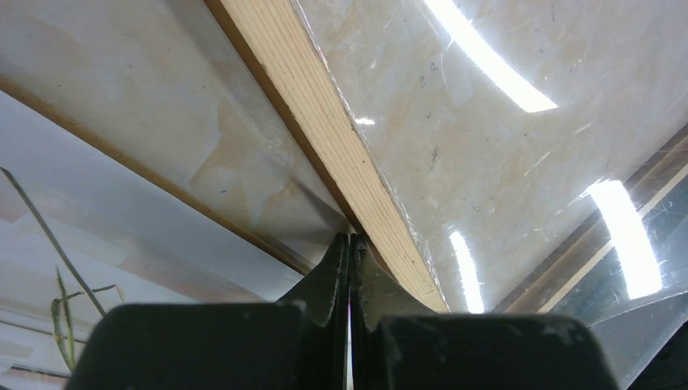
[request] Determine the distance from the point at (x=282, y=283) to the point at (x=264, y=74). (Unit: mm) A rough figure will do. Format: JSON
[reply] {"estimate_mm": 84}
[request] Give me the range from the camera to the point at (x=264, y=74). (Unit: mm) A rough figure will do. Format: JSON
[reply] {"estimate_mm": 94}
[request] closer to camera: the point at (x=529, y=53) or the point at (x=282, y=283)? Format: JSON
[reply] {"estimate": "point at (x=282, y=283)"}
